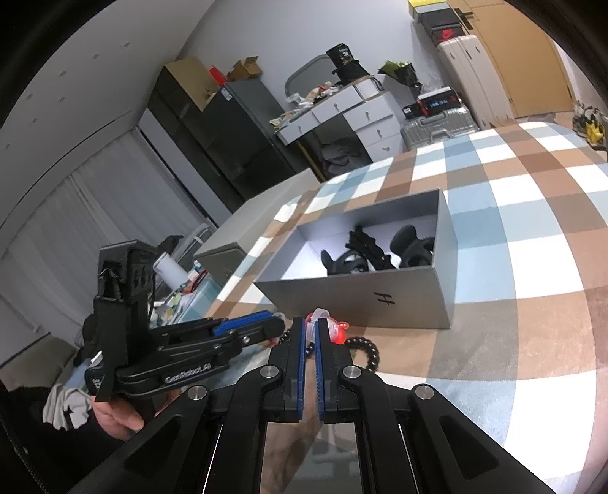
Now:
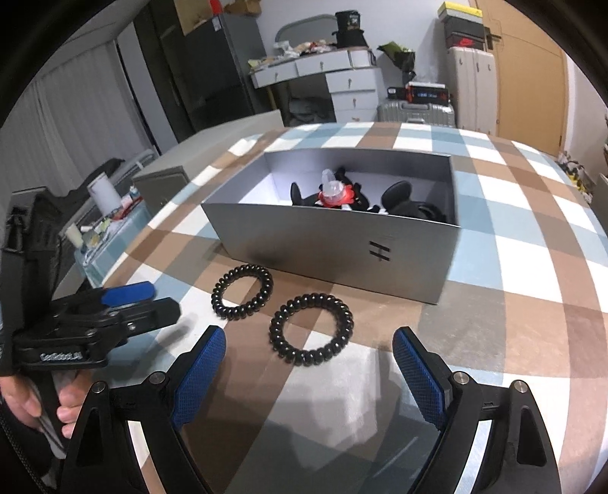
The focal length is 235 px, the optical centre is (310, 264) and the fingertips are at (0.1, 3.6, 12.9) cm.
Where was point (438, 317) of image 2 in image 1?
[452, 339]
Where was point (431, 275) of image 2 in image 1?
[430, 309]
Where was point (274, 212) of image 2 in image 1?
[307, 283]
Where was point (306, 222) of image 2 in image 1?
[329, 288]
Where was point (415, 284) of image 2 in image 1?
[422, 317]
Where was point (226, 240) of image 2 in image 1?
[280, 307]
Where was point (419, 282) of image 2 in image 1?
[424, 315]
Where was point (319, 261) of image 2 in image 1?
[349, 312]
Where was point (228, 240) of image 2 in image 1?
[282, 307]
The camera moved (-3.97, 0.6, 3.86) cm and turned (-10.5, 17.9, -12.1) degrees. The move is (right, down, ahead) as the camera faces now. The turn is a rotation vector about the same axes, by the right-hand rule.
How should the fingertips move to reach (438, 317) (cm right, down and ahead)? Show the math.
Same point in image 1: (452, 339)
Lens distortion: significant, but it mostly cancels in the depth
Without the rotation = (452, 339) rotated by (10.5, -17.9, 12.1) degrees = (351, 305)
Disparity in x = 351 - 438 = -87 px
Pixels from centre = 351 - 310 = 41 px
Depth = (focal length · move right - pixels from centre · move ahead) / disparity = (235 · (-3.97) - 41 · 3.86) / (-87) = (-932.95 - 158.26) / (-87) = -1091.21 / (-87) = 12.5 cm
Right of the camera ≈ 7.7 cm
Down from the camera ≈ 3.2 cm
Offset = (right, down, depth) - fingertips = (7.7, 3.2, 12.5) - (0.1, 3.6, 12.9) = (7.6, -0.4, -0.4) cm
Would the fingertips close on that exact spot? no
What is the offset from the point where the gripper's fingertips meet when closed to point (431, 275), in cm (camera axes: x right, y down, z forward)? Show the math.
Same point in image 1: (430, 309)
Lens distortion: significant, but it mostly cancels in the depth
Without the rotation = (430, 309) rotated by (10.5, -17.9, 12.1) degrees = (340, 277)
Disparity in x = 340 - 431 = -91 px
Pixels from centre = 340 - 310 = 30 px
Depth = (focal length · move right - pixels from centre · move ahead) / disparity = (235 · (-3.97) - 30 · 3.86) / (-91) = (-932.95 - 115.8) / (-91) = -1048.75 / (-91) = 11.5 cm
Right of the camera ≈ 6.5 cm
Down from the camera ≈ 0.6 cm
Offset = (right, down, depth) - fingertips = (6.5, 0.6, 11.5) - (0.1, 3.6, 12.9) = (6.4, -3.0, -1.4) cm
Would the fingertips close on that exact spot? no
